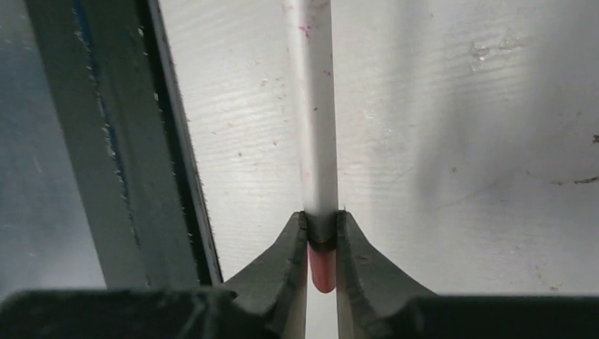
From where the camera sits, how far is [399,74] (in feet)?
0.63

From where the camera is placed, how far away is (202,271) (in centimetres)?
30.9

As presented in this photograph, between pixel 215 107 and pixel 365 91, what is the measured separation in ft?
0.34

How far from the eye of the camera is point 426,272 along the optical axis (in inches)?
8.22

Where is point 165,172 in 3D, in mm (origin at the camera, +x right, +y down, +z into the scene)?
(-100, 2, 302)

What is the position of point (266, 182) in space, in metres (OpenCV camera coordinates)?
(-0.021, 0.008, 0.252)

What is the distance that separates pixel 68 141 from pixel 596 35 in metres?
0.39

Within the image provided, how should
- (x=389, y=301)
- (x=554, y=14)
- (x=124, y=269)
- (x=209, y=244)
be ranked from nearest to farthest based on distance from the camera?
(x=389, y=301), (x=554, y=14), (x=209, y=244), (x=124, y=269)

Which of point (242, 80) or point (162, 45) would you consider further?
point (162, 45)

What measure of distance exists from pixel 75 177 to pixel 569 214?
38.1 cm

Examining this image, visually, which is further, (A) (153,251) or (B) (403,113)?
(A) (153,251)

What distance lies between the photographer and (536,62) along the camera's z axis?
159 mm

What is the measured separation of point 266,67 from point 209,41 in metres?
0.04

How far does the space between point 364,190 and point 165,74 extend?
0.16 metres

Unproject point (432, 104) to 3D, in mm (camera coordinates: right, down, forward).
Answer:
(65, -32, 186)

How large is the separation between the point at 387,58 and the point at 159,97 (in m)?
0.17

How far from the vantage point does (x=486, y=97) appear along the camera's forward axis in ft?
0.56

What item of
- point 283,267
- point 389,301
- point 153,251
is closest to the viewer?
point 389,301

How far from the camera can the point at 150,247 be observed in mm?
336

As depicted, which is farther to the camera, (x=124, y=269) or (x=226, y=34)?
(x=124, y=269)

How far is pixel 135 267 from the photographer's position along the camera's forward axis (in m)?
0.35

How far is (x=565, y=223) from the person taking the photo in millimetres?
167

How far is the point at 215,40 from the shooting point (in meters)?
0.24
